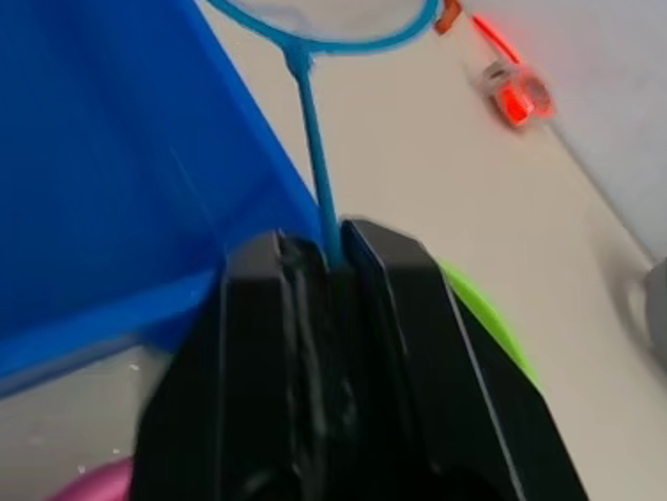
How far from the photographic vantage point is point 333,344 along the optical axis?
70 millimetres

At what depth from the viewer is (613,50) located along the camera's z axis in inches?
23.33

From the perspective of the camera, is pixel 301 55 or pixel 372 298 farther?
pixel 301 55

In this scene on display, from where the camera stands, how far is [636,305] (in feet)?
1.843

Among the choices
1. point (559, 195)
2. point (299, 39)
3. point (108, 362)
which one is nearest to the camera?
point (299, 39)

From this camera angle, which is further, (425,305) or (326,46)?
(326,46)

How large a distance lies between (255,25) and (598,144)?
0.528 metres

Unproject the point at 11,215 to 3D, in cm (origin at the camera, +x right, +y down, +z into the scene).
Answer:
(-12.2, -1.3, 25.5)

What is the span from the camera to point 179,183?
0.957 feet

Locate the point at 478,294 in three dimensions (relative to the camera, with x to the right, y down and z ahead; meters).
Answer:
(0.086, 0.026, 0.426)

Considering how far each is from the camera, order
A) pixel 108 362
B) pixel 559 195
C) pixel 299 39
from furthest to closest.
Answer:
pixel 559 195
pixel 108 362
pixel 299 39

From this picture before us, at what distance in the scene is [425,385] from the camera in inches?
2.49

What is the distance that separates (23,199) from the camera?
26.1 centimetres

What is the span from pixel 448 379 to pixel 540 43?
24.40 inches

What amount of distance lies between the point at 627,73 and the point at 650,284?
182 millimetres

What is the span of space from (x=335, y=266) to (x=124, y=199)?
0.224 metres

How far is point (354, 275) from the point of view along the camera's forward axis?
79 millimetres

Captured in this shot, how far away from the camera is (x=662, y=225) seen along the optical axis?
616mm

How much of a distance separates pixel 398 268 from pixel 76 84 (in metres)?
0.266

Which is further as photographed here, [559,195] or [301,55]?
[559,195]

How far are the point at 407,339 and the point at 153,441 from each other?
0.081 ft

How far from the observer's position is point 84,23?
31.2 cm

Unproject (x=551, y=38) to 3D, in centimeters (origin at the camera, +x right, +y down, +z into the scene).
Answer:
(19.4, -19.0, 61.8)
